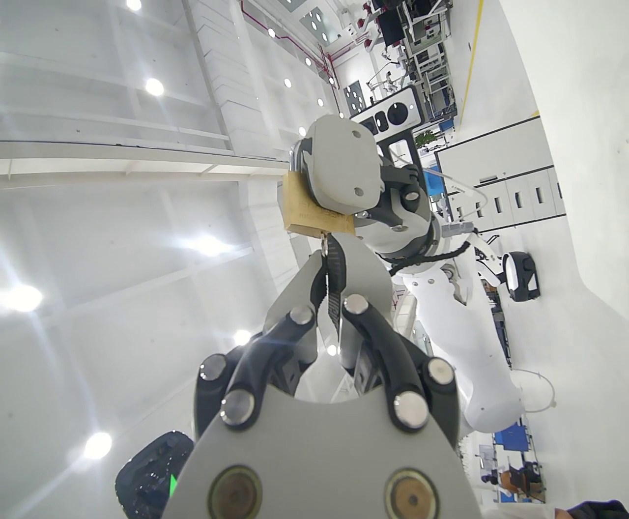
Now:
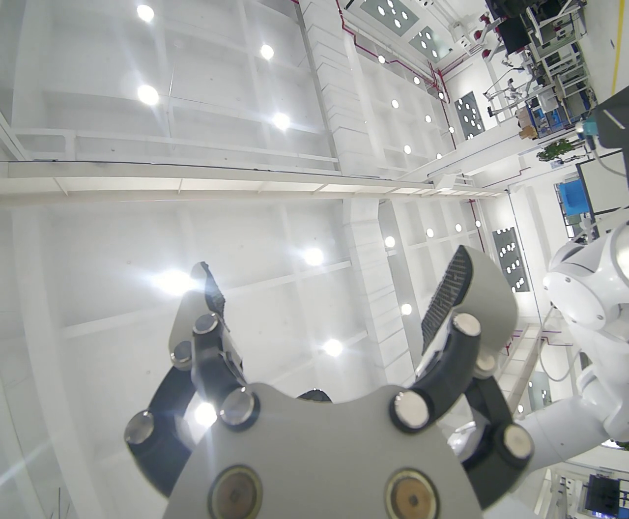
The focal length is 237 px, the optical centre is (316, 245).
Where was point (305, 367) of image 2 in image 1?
hidden
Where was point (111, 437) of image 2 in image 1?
out of view
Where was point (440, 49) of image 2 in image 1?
[330, 33]
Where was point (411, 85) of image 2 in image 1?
[303, 65]
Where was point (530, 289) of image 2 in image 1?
hidden
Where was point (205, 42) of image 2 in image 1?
out of view
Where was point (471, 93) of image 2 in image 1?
[357, 82]
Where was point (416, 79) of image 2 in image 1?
[308, 61]
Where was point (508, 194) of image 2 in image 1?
hidden
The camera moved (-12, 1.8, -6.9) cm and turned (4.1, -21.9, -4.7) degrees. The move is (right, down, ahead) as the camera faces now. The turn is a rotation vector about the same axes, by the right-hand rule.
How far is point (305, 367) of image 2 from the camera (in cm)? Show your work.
Match in image 1: hidden, so can't triangulate
Depth by eye ≈ 263.5 cm
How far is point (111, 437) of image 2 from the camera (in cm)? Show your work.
Match in image 1: out of view, so can't triangulate
Depth by eye ≈ 160.1 cm
